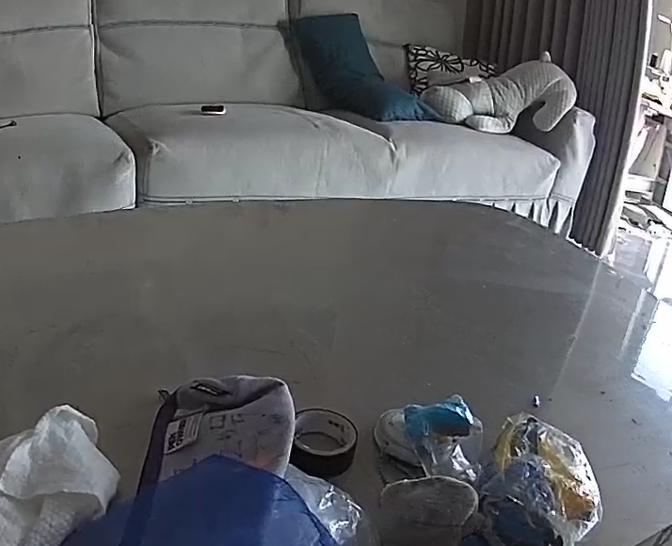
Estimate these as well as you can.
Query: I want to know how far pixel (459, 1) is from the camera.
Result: About 2.580 m from the camera.
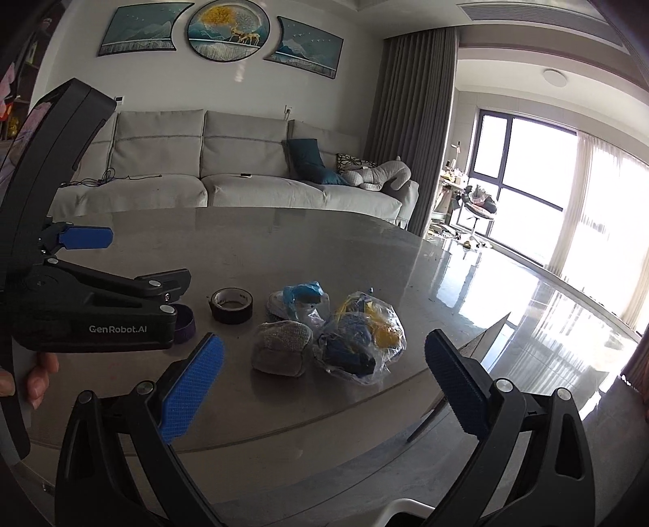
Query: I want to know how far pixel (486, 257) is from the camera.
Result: About 2.524 m from the camera.
